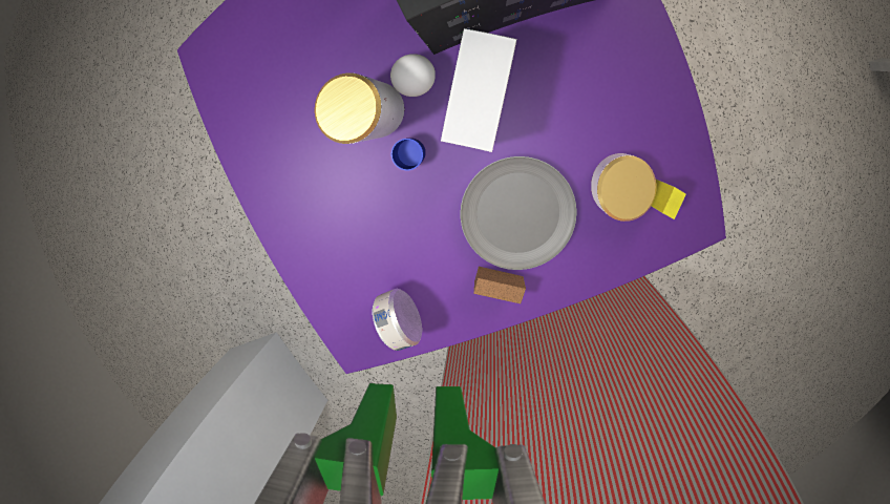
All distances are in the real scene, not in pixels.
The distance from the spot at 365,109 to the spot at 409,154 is 12.3 centimetres.
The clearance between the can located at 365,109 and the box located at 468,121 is 6.3 centimetres.
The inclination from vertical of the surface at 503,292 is 90°.
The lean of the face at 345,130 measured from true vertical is 90°.
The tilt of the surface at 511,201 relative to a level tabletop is 0°.
